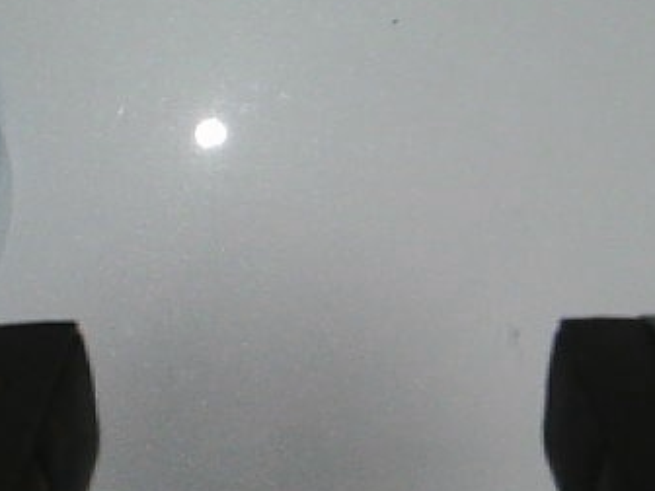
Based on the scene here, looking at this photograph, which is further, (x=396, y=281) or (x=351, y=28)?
(x=351, y=28)

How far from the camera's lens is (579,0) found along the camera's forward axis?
426mm

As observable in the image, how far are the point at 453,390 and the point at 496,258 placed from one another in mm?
55

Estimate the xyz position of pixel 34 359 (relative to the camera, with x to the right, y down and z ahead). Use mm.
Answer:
(-31, 12, 102)

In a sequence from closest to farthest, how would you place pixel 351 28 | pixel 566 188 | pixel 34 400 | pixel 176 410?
pixel 34 400
pixel 176 410
pixel 566 188
pixel 351 28

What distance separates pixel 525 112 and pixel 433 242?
0.239 feet

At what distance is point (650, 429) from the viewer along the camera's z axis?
9.3cm

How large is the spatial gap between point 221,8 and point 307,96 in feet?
0.206

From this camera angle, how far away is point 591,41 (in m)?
0.416

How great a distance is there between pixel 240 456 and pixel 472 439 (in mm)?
80

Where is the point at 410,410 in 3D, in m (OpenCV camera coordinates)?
(0.029, 0.057, 0.349)

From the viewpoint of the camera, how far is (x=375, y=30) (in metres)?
0.421

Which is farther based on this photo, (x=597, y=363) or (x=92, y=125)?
(x=92, y=125)

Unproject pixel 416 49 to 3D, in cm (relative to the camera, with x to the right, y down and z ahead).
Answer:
(3.9, -8.6, 41.5)

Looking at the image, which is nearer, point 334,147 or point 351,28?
point 334,147

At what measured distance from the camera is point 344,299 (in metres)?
0.367

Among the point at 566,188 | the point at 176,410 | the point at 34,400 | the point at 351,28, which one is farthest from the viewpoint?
the point at 351,28

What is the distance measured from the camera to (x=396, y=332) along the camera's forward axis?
1.184 ft

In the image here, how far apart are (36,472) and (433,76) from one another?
1.114 ft

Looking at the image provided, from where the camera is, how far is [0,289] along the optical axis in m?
0.370

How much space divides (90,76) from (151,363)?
0.134m

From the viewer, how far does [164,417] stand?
0.349 meters

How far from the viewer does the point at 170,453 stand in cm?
34.3
